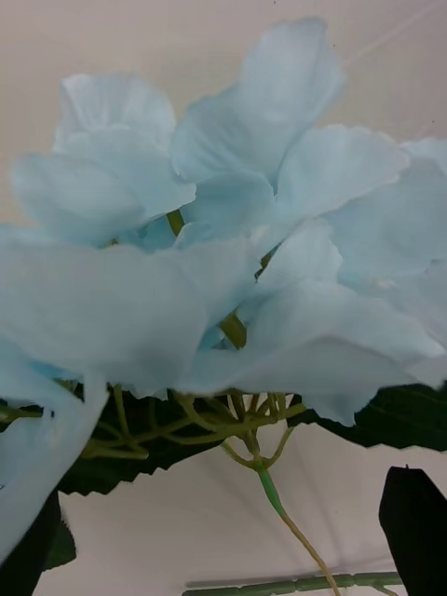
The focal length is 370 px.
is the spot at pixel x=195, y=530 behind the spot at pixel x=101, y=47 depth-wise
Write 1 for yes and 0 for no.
1

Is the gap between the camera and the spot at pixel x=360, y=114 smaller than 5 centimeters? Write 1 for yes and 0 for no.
0

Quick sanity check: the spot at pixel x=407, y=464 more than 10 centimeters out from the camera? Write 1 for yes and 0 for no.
1

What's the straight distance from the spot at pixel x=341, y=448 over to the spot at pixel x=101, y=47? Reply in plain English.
Around 18.5 centimeters.

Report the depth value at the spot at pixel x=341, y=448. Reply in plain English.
Its depth is about 17.3 centimeters.

